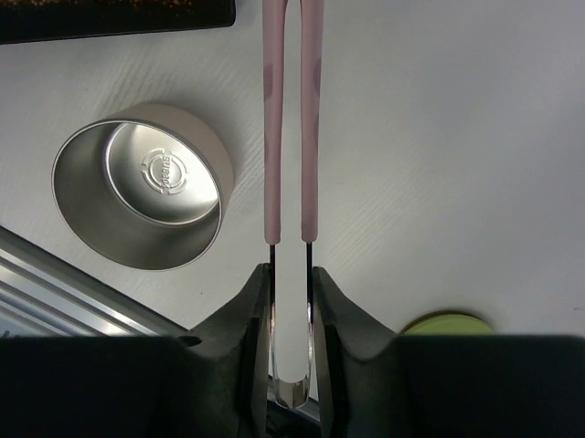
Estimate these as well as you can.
left or right from the jaws to the dark tray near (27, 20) = left
lens-to-dark tray distance = 0.228m
